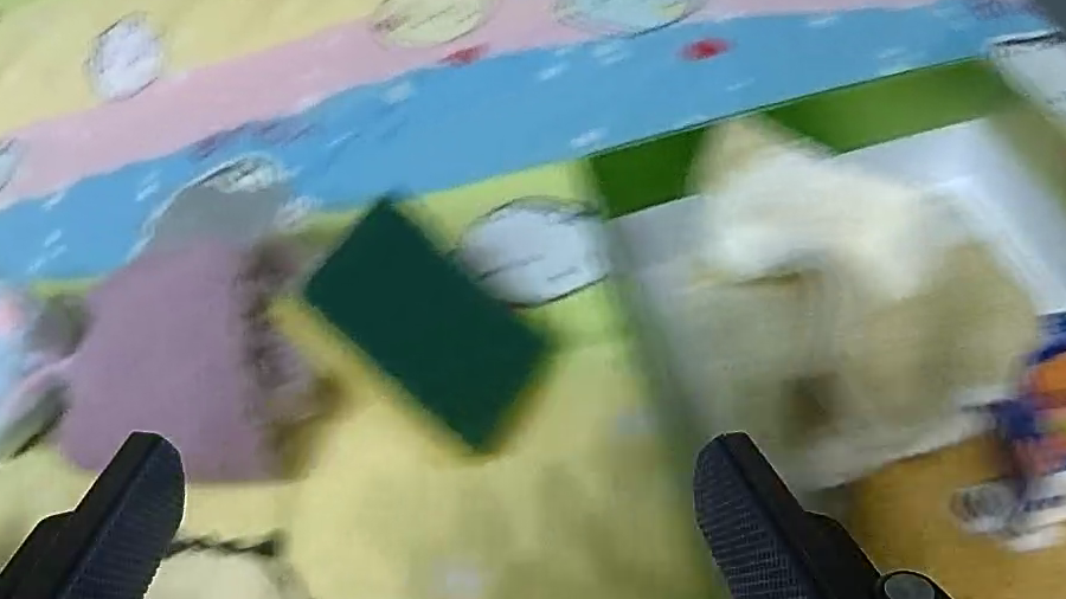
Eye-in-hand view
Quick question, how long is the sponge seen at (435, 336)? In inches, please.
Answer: 3.6 in.
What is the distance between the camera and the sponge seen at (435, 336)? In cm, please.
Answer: 26.7 cm.
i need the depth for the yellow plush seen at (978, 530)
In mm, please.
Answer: 153 mm.
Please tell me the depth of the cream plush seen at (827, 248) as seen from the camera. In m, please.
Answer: 0.205 m.
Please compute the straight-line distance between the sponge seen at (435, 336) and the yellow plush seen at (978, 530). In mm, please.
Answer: 197 mm.
